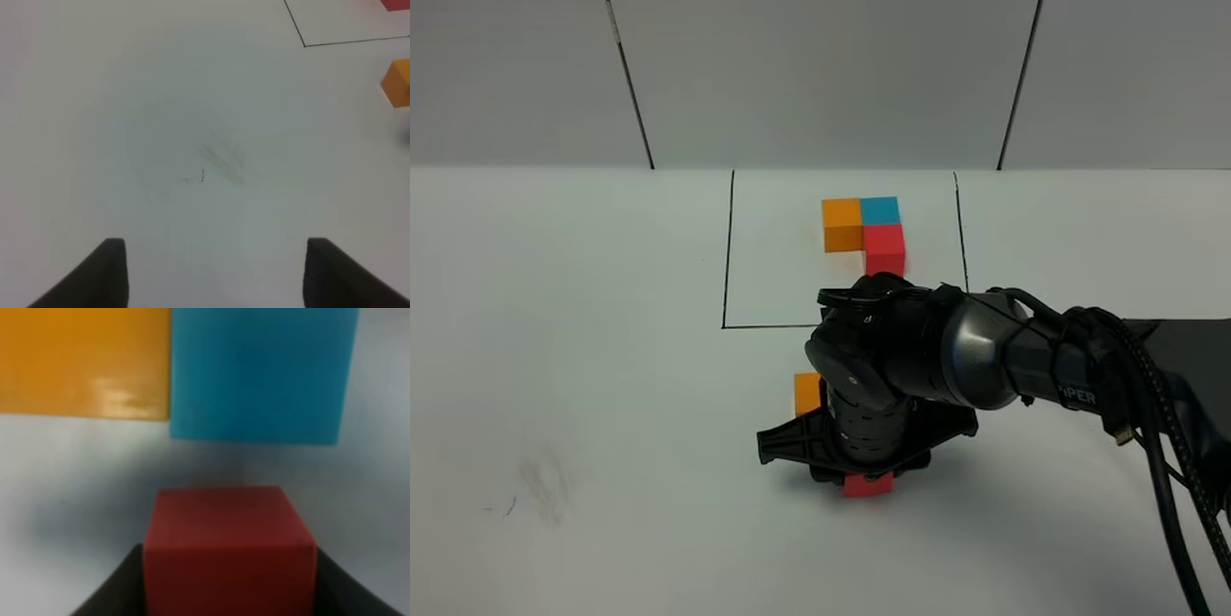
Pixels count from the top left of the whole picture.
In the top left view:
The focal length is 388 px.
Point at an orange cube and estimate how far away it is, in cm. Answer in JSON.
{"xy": [398, 82], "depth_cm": 41.2}
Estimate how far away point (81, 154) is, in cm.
40.1
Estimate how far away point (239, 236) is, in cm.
34.7
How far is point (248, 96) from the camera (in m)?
0.442
